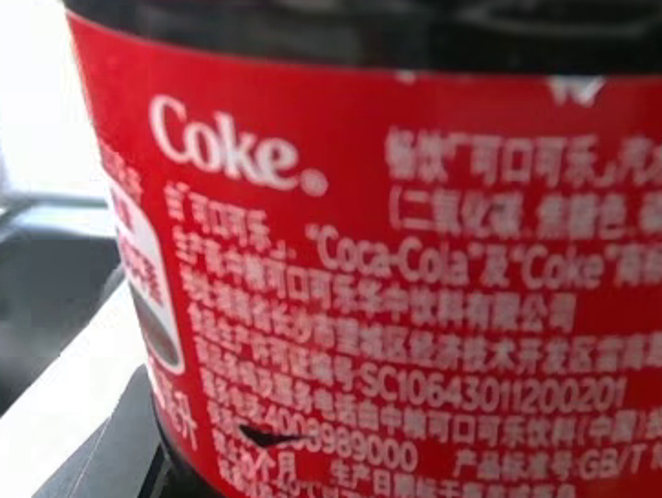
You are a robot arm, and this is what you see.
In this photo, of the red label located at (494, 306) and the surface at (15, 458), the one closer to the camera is the red label located at (494, 306).
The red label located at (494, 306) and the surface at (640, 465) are 1.8 cm apart.
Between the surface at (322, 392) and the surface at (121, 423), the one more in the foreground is the surface at (322, 392).
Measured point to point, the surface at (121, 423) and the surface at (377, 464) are 3.2 cm apart.
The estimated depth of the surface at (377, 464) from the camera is 5.3 cm.
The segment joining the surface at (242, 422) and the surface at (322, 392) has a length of 0.8 cm.
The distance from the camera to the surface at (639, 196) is 4.3 cm.
